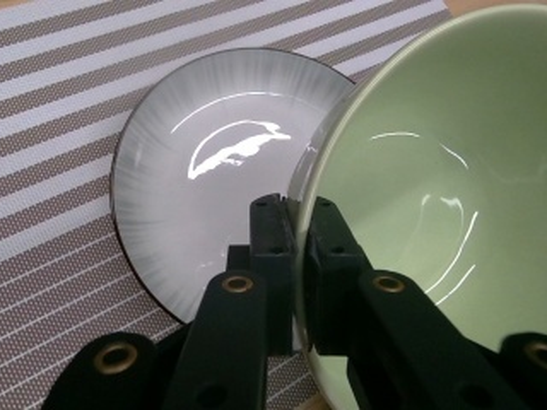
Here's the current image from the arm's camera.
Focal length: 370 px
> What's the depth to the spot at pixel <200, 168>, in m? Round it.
0.23 m.
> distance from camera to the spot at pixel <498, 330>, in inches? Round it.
Roughly 7 in from the viewpoint.
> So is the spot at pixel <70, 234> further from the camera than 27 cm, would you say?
nope
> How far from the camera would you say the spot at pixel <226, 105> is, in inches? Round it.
9 in, roughly.
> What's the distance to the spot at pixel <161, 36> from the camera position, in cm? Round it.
25 cm, roughly.
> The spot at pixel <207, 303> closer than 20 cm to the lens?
yep
